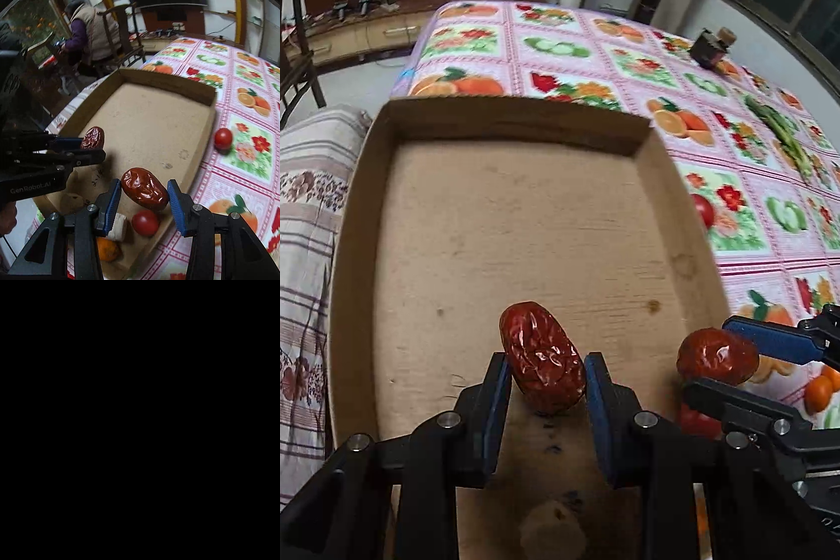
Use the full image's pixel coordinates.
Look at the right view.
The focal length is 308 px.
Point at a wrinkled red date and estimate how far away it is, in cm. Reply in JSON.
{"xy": [543, 357], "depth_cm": 10.9}
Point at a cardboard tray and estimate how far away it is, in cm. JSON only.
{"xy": [357, 235], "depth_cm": 13.7}
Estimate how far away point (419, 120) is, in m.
0.179
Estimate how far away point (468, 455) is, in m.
0.069
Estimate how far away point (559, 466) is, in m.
0.140
